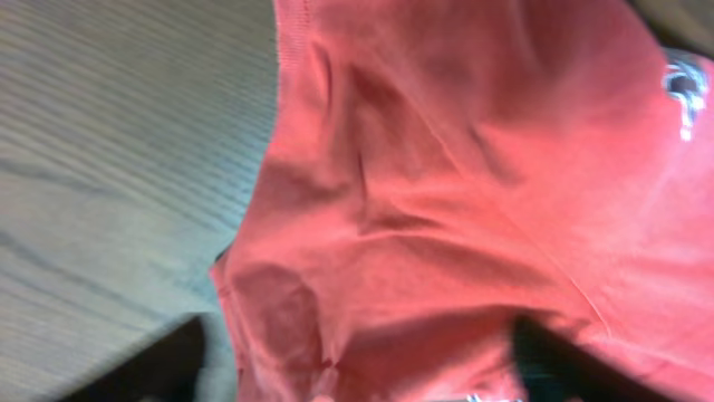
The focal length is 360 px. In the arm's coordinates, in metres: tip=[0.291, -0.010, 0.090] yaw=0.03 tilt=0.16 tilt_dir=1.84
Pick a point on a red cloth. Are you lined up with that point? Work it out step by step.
Red cloth: pixel (484, 190)
Where the gripper would land: (364, 208)
Gap right in the image ≈ 0.061 m
Gap up in the image ≈ 0.011 m
Image right, in the arm's axes = (cos(yaw), sin(yaw)) = (cos(0.03), sin(0.03)) = (1.000, 0.030)
Image up, in the arm's axes = (-sin(yaw), cos(yaw)) = (-0.030, 1.000)
Move = gap right × image right + gap up × image up = 0.061 × (1.000, 0.030) + 0.011 × (-0.030, 1.000) = (0.061, 0.013) m
Target = tip + move = (0.291, -0.010) + (0.061, 0.013) = (0.352, 0.003) m
Distance to move = √(0.061² + 0.013²) = 0.062 m
Lined up (within 0.02 m)? 0.062 ≥ 0.02, so no
